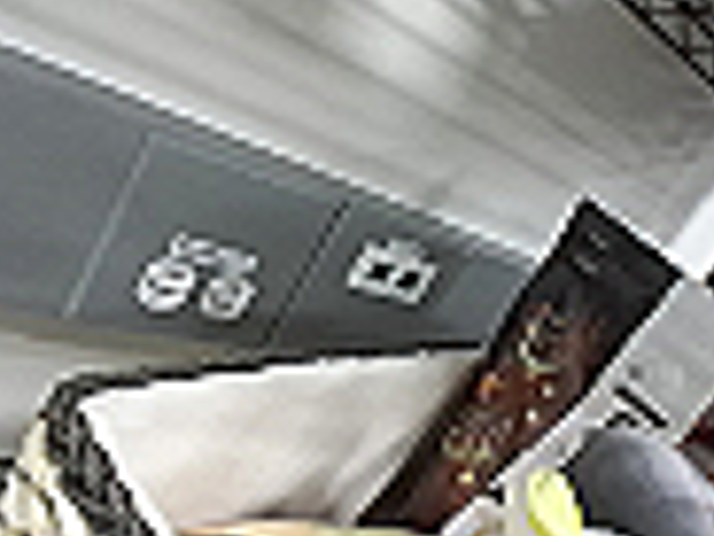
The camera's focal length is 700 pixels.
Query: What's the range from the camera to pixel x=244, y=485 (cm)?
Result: Approx. 37 cm
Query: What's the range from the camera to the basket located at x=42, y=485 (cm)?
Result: Approx. 24 cm
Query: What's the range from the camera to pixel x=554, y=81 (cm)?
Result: Approx. 52 cm
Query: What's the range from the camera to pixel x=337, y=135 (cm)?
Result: Approx. 47 cm
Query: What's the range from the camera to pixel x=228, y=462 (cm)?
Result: Approx. 35 cm
